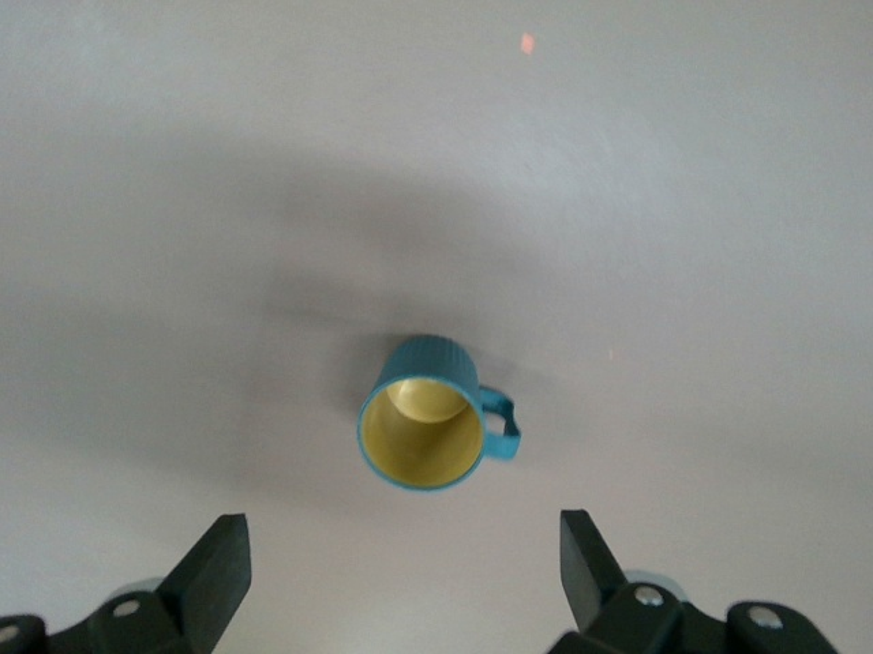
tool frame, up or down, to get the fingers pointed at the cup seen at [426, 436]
Down.

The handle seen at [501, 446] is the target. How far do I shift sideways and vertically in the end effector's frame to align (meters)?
0.053m right and 0.039m down.

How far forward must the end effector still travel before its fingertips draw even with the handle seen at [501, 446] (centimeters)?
18.0cm.

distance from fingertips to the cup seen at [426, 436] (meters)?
0.247m.

